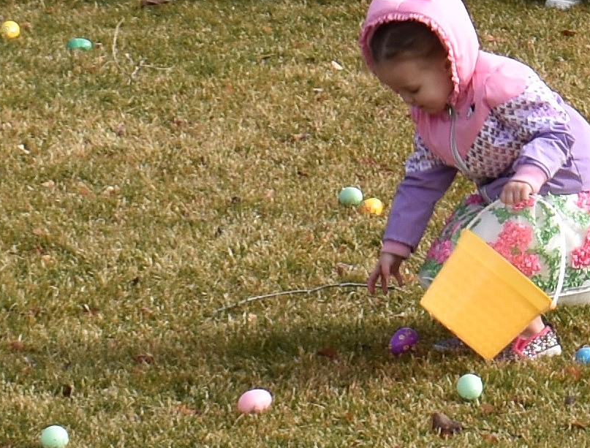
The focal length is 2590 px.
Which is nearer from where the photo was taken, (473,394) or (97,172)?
(473,394)

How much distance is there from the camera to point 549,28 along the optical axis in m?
13.3

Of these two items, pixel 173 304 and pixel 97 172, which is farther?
pixel 97 172

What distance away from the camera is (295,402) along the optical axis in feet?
24.1

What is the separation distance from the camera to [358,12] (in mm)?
13997

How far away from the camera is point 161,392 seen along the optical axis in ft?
24.7

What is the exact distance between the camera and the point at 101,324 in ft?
27.6

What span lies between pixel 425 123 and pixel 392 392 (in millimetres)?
850

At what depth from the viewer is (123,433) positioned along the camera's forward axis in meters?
7.07

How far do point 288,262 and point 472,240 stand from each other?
80.2 inches

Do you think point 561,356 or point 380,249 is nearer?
point 561,356

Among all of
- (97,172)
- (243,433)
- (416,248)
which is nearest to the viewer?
(243,433)

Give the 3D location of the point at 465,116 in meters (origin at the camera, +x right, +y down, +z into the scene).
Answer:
(0.49, -0.31, 7.40)

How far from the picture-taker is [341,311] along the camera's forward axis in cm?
844

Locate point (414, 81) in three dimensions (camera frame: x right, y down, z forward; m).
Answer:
(0.33, -0.39, 7.14)

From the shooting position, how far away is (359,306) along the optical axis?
28.0 ft

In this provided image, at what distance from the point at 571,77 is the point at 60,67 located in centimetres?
252

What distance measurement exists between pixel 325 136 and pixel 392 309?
284 cm

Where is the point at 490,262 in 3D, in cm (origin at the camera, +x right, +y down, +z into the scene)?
(53, 10, 707)

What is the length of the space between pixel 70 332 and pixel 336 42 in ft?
17.1

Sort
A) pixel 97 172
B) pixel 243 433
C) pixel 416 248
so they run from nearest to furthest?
pixel 243 433 < pixel 416 248 < pixel 97 172

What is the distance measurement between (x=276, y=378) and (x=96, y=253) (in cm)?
184

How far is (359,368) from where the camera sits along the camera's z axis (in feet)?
25.2
